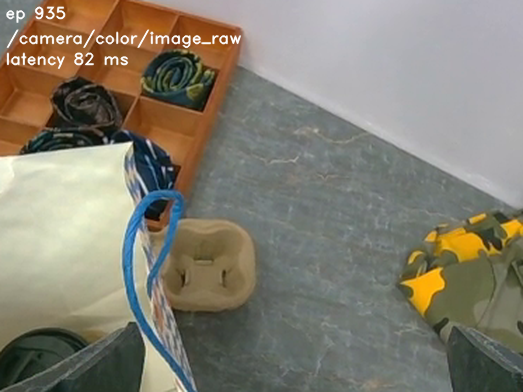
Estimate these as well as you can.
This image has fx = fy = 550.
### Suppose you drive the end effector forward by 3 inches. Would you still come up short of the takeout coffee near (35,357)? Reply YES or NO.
YES

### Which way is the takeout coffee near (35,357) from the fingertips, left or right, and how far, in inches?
8.0 to the left

